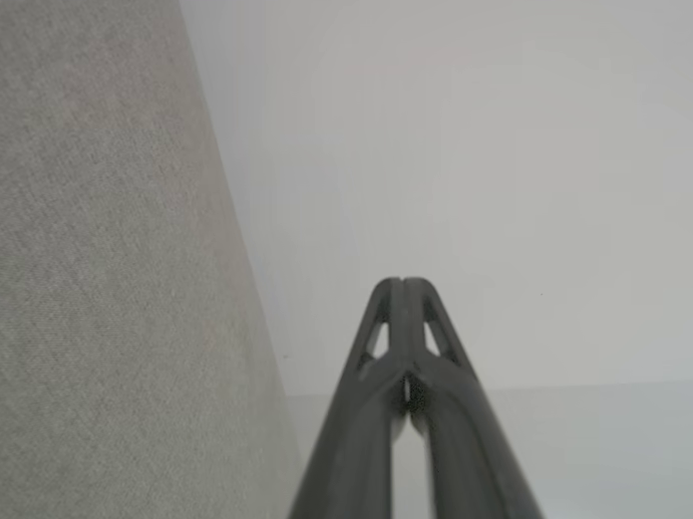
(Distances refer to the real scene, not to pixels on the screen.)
A straight line from point x=225, y=283 to point x=57, y=179 would be 208 mm long.
A straight line from point x=118, y=507 to point x=35, y=241 would be 143 mm long.
A straight line from point x=84, y=454 to point x=33, y=289 would be 82 mm long.
